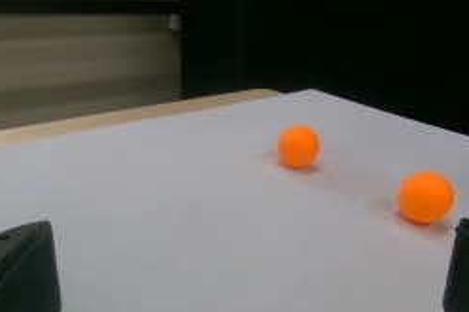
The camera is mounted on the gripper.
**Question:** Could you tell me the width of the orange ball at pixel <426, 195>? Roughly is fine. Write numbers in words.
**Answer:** Forty millimetres

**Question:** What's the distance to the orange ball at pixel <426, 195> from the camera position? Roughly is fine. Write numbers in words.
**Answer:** Three hundred five millimetres

